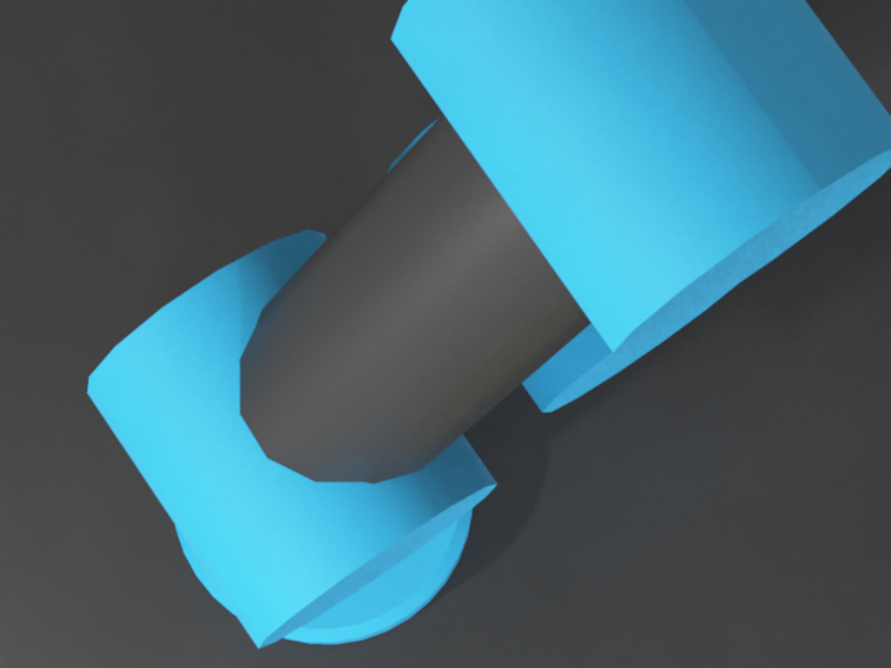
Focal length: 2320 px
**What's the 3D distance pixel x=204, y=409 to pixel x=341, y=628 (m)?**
0.186

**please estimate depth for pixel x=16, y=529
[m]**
0.783

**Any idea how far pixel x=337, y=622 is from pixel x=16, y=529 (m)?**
0.120

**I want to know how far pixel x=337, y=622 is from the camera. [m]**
0.743

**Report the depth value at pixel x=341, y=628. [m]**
0.743

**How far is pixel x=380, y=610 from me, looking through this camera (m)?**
0.744

